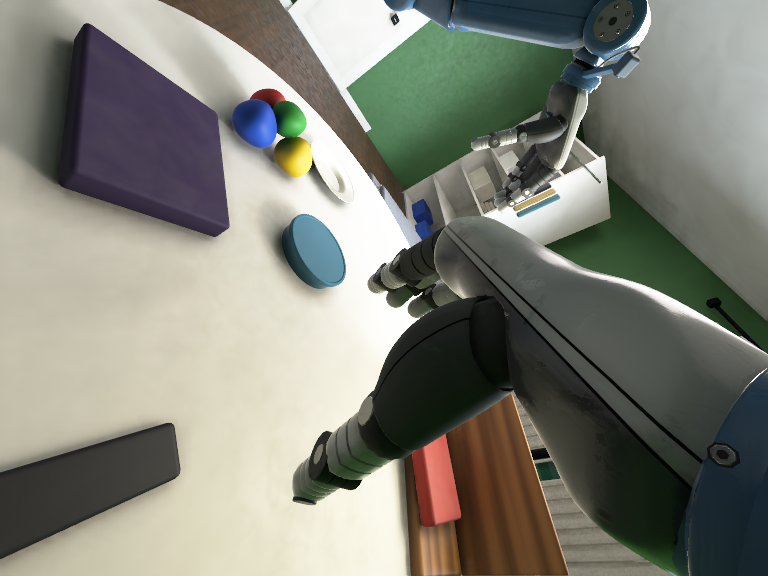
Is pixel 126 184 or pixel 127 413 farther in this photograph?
pixel 126 184

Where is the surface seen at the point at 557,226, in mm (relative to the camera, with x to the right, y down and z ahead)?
(2092, -742, 3594)

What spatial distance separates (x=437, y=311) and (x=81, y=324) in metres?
0.324

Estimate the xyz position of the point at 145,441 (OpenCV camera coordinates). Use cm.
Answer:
(-20.7, 13.4, 25.9)

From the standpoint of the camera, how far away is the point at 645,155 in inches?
125.24

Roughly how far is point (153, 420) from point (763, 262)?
3756 mm

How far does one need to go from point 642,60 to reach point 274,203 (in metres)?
3.696

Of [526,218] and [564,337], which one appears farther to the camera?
[526,218]

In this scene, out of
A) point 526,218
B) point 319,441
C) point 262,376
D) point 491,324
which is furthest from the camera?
point 526,218

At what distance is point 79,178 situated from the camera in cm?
28.2

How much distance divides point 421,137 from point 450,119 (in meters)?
0.462

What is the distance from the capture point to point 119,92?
1.120ft

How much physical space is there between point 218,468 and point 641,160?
14.874 ft

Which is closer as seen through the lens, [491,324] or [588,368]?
[588,368]

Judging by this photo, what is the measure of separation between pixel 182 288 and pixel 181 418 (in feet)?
0.476

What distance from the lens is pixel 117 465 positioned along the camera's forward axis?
23.9 centimetres

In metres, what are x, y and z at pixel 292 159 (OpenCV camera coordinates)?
(-0.183, -0.257, 0.595)

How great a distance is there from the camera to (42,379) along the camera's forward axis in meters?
0.230

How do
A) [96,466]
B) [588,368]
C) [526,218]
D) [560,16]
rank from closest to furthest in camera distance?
[588,368] < [96,466] < [560,16] < [526,218]

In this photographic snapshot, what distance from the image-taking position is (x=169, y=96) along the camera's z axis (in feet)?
1.323

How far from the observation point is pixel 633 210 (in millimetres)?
3757

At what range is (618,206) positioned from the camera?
3.902 meters

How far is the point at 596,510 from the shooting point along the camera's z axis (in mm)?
69
